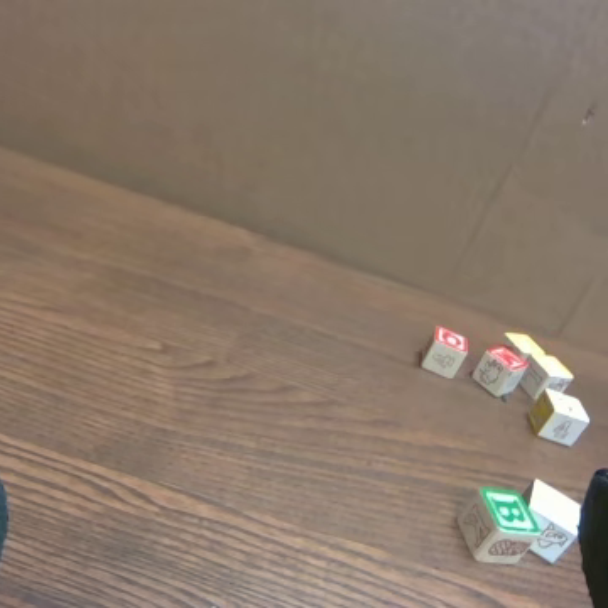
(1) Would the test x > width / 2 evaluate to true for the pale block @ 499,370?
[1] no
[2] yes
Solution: 2
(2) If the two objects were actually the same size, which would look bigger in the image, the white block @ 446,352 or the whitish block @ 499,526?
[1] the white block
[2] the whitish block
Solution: 2
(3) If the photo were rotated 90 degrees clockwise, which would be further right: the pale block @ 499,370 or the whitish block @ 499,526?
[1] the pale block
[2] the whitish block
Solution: 1
